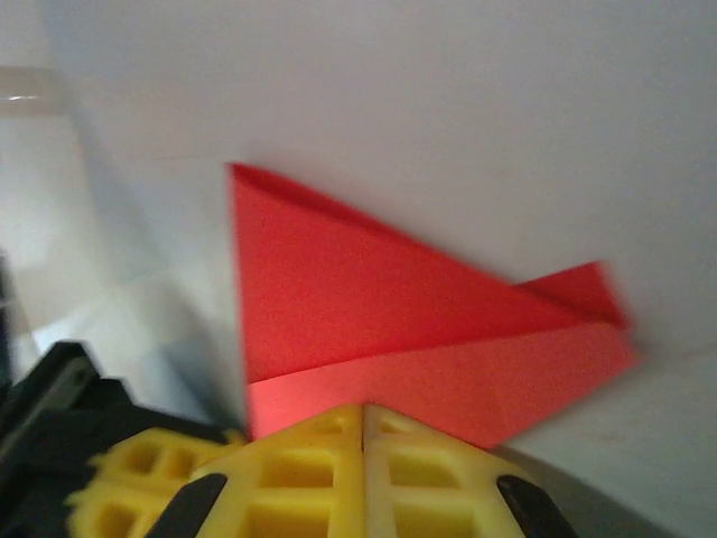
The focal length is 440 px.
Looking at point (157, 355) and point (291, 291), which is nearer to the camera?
point (291, 291)

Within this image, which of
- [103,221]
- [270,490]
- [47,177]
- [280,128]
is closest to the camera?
[270,490]

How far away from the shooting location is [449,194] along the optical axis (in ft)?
0.230

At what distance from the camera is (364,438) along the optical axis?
2.96 inches

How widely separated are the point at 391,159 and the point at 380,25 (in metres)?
0.021

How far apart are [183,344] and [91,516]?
0.072 metres

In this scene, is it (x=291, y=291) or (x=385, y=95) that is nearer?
(x=385, y=95)

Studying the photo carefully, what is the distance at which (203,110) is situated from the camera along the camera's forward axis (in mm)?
114

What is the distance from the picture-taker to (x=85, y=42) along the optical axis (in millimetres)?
156

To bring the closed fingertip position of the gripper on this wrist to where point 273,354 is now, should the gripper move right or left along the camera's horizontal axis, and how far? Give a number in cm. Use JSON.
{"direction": "left", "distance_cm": 2.4}

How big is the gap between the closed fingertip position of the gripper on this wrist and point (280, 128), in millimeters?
66

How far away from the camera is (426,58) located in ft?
0.215

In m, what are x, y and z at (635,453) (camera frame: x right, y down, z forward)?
(0.039, 0.026, 0.061)

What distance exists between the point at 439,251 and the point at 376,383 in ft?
0.112

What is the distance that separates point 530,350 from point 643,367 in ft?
0.048

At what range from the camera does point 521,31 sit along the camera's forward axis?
0.055 m

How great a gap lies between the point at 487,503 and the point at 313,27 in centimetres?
8.2

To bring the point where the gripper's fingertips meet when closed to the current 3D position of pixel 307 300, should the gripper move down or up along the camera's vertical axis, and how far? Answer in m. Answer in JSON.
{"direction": "up", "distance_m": 0.026}

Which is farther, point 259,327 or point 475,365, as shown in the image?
point 259,327

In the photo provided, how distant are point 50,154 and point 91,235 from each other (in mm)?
55

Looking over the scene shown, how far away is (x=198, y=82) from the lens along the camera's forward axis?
0.112 meters

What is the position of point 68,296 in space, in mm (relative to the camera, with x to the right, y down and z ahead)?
(-216, 20, 327)

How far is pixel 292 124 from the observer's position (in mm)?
91

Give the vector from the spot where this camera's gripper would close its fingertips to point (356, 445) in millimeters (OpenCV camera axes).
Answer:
(-1, -5, -22)

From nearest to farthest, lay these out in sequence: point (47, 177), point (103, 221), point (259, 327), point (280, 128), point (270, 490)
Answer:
point (270, 490) → point (280, 128) → point (259, 327) → point (103, 221) → point (47, 177)

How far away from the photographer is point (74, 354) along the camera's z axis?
0.165 meters

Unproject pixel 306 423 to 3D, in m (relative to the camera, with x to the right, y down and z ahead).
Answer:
(-0.009, 0.029, 0.082)
